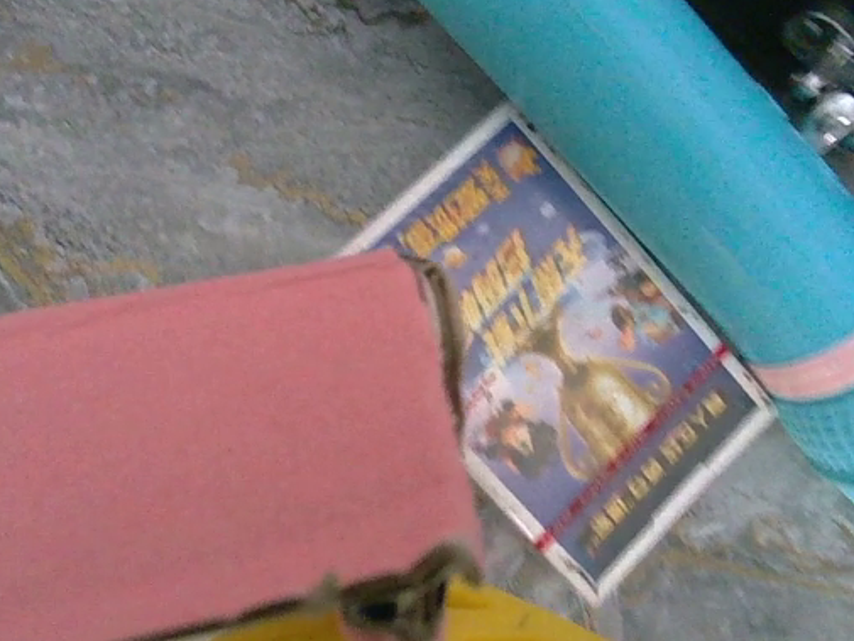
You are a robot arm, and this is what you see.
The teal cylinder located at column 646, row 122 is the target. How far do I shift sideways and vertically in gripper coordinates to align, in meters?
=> Go 0.04 meters to the right and 0.06 meters up.
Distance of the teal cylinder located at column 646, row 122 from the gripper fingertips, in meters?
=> Something like 0.09 meters.
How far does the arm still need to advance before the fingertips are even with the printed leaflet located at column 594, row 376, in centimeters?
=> Approx. 5 centimeters.
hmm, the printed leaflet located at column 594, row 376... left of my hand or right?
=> Easy: right.
